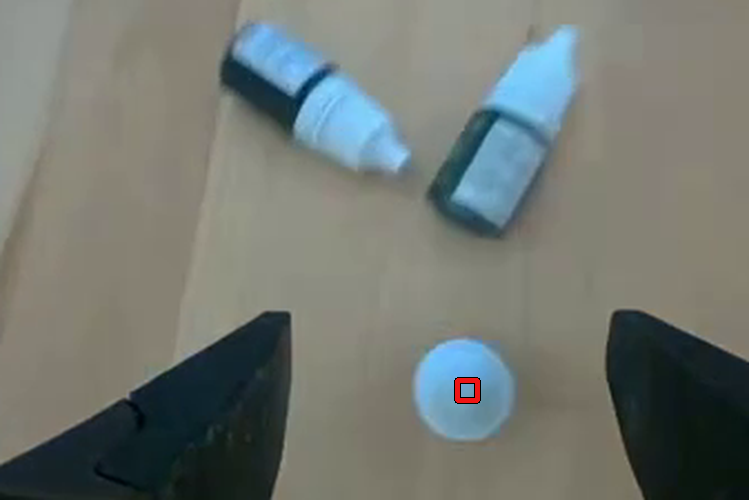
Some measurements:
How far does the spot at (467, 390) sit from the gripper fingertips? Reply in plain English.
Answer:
Distance from the fingertips to the spot at (467, 390): 1.2 cm.
